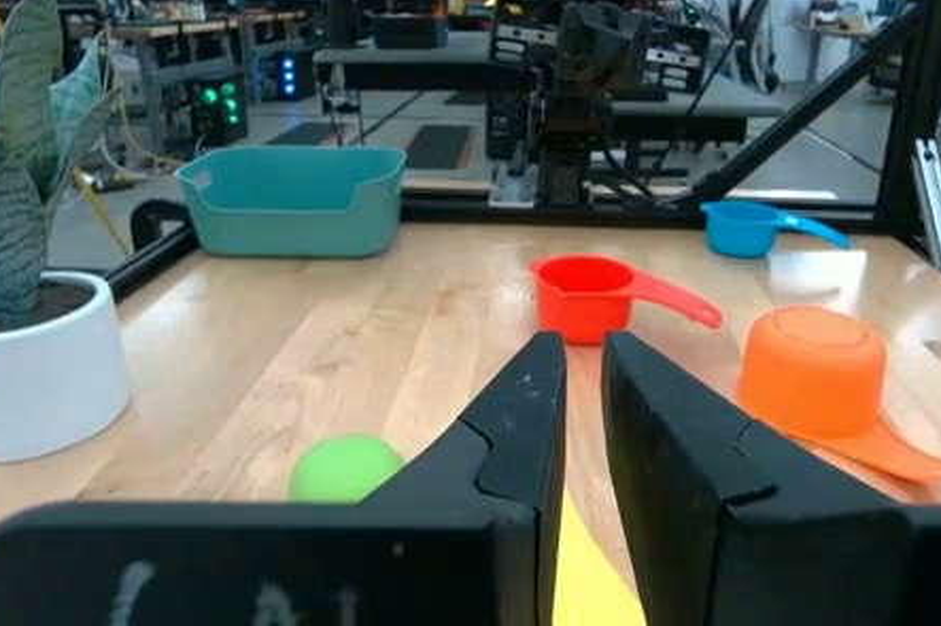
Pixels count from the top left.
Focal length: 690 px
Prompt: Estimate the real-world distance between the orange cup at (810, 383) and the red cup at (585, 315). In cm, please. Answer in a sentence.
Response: That's roughly 16.5 centimetres.

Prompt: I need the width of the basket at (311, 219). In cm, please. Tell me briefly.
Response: Roughly 19.4 centimetres.

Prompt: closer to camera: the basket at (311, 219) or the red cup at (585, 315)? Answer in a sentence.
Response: Pretty sure it's the red cup.

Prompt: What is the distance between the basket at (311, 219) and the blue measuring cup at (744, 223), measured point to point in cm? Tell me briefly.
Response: About 40.9 centimetres.

